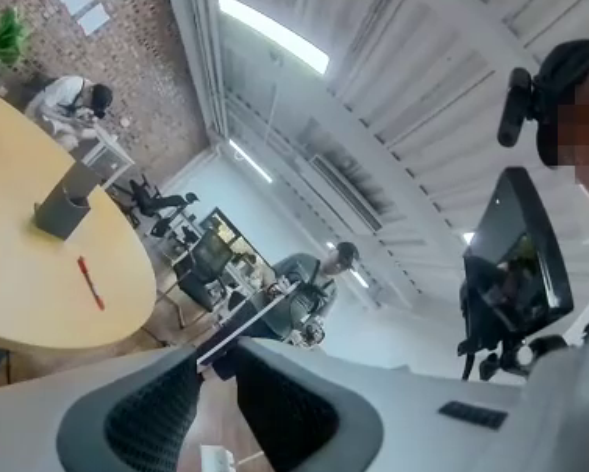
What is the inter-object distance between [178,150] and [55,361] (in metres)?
4.788

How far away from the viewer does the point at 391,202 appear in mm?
3284

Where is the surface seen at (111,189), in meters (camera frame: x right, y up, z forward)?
(-3.007, 0.799, 3.107)

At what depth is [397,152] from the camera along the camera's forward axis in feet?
8.303

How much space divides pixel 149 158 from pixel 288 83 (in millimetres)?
3007

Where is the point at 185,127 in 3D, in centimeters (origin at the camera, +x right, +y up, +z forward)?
(-202.3, 216.7, 398.8)

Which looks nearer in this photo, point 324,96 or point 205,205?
point 324,96

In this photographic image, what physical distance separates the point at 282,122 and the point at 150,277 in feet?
11.399

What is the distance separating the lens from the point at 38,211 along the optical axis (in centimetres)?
29.8

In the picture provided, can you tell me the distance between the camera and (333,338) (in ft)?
16.186

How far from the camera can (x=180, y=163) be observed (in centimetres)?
471.0

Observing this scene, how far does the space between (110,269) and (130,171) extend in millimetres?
4157

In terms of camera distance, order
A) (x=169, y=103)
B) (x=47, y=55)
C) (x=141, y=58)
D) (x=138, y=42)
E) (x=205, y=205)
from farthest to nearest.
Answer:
(x=205, y=205) → (x=169, y=103) → (x=141, y=58) → (x=138, y=42) → (x=47, y=55)

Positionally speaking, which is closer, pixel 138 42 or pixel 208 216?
pixel 138 42

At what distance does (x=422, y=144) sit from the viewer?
221.7 centimetres

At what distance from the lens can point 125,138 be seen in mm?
2801

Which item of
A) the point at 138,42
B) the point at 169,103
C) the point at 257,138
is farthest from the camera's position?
the point at 257,138

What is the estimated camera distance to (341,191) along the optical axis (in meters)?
3.287

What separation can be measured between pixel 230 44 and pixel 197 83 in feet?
3.810

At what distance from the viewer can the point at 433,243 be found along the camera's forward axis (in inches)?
109.47

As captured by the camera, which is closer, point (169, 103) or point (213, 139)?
point (169, 103)

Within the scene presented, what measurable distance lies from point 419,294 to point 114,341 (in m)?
5.025

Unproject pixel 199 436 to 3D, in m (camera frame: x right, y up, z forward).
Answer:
(-0.512, -1.323, 1.179)
